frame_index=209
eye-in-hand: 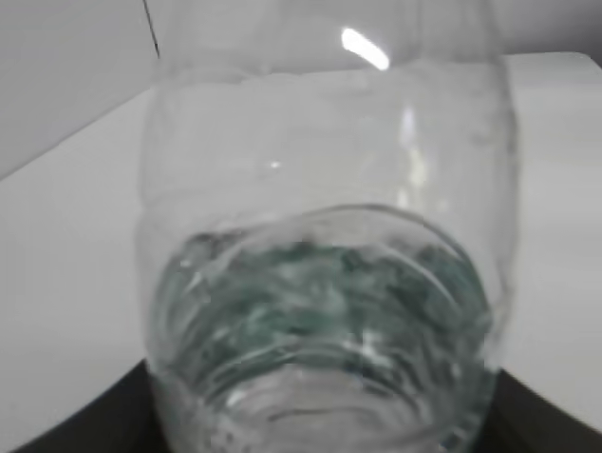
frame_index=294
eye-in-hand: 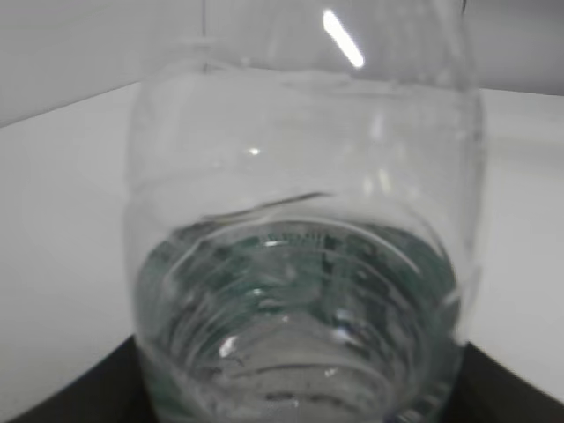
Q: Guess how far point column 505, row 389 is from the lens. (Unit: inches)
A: about 2.9in
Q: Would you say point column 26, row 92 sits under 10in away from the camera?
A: no
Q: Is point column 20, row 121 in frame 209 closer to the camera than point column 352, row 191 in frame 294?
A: no
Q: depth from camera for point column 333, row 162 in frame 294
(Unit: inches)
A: about 14.7in
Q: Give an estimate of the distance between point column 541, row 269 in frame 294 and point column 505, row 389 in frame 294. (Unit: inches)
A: about 7.5in
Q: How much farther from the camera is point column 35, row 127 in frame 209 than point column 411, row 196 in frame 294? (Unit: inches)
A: 5.9in
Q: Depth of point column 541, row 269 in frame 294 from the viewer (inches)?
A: about 9.3in
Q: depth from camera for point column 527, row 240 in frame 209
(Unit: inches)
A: about 11.3in
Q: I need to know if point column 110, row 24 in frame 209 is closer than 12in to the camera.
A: no
